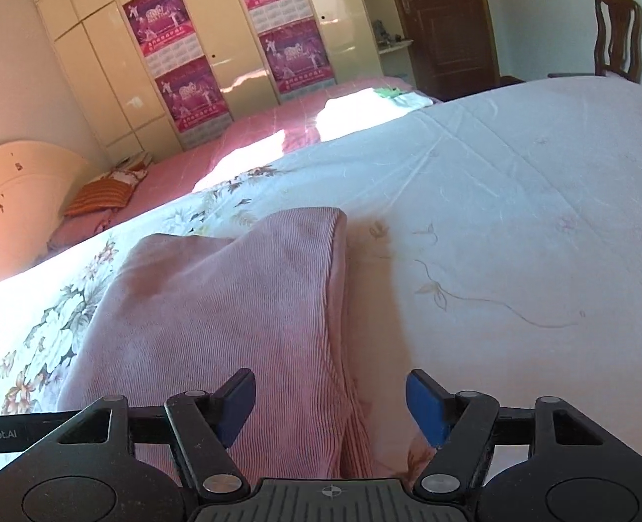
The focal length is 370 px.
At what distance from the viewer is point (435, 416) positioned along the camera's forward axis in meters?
0.095

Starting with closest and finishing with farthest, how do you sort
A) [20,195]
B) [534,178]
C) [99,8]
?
[534,178], [20,195], [99,8]

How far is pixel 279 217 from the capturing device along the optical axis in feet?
1.114

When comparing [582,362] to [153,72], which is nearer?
[582,362]

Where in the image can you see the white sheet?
[556, 252]

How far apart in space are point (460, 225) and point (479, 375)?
14.4 centimetres

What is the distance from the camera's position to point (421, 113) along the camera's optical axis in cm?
51.2

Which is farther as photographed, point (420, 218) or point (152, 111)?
point (152, 111)

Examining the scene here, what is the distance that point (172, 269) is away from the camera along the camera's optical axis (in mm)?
339

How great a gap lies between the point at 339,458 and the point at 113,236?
0.532 m

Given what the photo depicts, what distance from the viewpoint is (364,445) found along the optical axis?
0.607ft

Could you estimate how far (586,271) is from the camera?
8.63 inches

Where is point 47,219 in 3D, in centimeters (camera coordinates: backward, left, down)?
(-158.8, 146.0, -24.9)

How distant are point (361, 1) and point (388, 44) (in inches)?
17.62

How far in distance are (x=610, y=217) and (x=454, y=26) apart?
312.6 cm

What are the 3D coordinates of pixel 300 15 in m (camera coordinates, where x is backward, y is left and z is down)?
(-2.059, 0.144, -1.615)

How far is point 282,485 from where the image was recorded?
5.5 centimetres

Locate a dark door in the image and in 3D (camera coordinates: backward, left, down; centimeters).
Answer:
(437, 13), at (-246.4, -92.4, -205.7)

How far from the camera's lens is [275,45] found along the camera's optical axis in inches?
84.98
